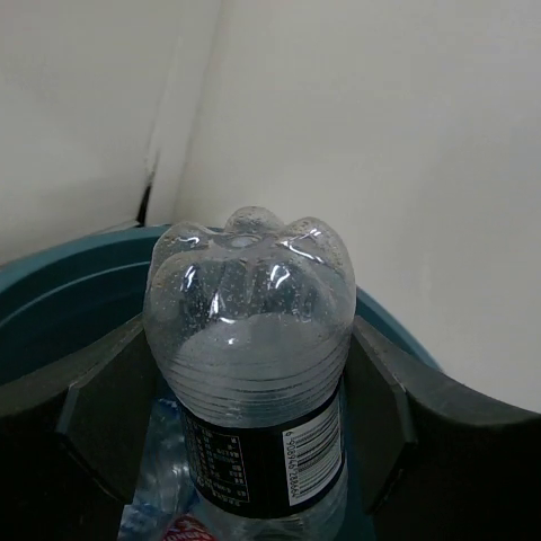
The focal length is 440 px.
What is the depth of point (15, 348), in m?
0.182
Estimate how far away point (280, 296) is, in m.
0.104
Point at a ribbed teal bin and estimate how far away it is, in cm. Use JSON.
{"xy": [58, 299], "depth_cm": 19.3}
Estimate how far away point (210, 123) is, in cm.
54.5
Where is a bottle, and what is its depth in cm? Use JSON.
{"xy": [248, 312], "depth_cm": 10.3}
